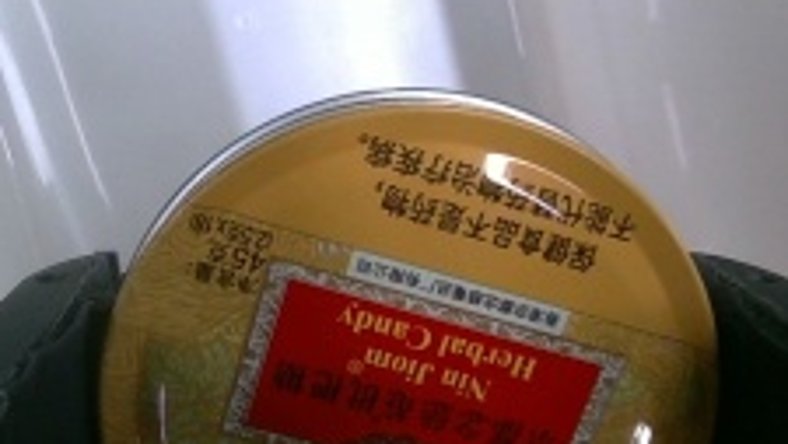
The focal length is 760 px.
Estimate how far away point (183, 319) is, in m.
0.081
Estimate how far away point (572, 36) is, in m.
0.219
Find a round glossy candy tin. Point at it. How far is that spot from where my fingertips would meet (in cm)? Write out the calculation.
Where the fingertips would meet: at (395, 302), depth ≈ 11.2 cm
Round glossy candy tin: at (411, 351), depth ≈ 8.2 cm
Ahead = object depth - fingertip depth = 8.2 - 11.2 = -3.0 cm
Right of the fingertips ≈ -0.1 cm
Down from the fingertips ≈ 0.4 cm
Total distance = sqrt(ahead^2 + right^2 + down^2) = sqrt((-3.0)^2 + (-0.1)^2 + 0.4^2) = 3.0 cm
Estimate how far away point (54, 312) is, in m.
0.081
